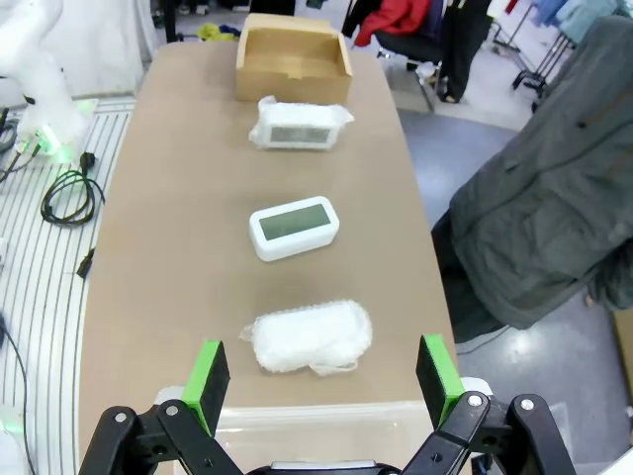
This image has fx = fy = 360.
- the spot at pixel [368, 43] camera range: 2006 mm.
- the spot at pixel [122, 28] depth value: 1435 mm.
- the spot at pixel [192, 309] range from camera: 514 mm.
